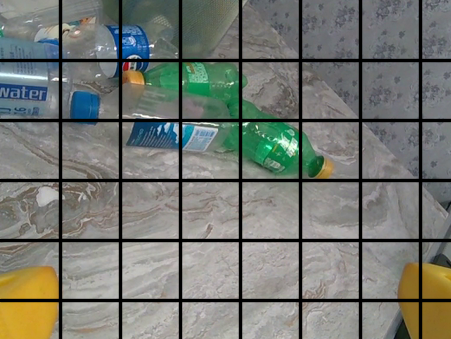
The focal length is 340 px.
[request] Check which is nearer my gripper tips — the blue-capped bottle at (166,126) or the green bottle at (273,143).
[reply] The blue-capped bottle
